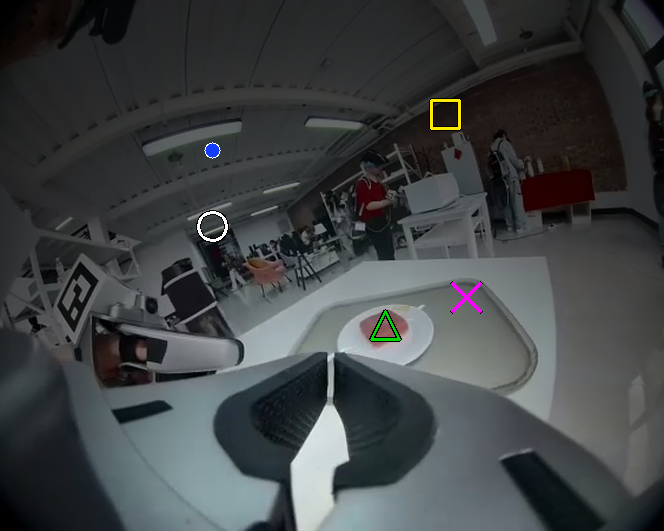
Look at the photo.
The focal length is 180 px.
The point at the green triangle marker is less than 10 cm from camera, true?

nope

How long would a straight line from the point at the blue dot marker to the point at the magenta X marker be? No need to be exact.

368 cm

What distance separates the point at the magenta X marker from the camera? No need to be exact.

27 cm

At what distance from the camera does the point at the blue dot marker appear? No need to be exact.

237 cm

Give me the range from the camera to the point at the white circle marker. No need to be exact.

482 cm

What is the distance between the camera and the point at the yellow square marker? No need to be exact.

238 cm

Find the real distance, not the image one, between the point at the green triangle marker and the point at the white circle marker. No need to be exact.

603 cm

